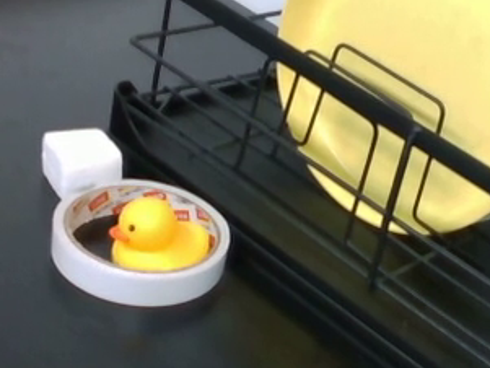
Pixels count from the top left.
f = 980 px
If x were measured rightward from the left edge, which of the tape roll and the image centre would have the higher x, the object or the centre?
the centre
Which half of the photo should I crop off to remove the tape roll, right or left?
left
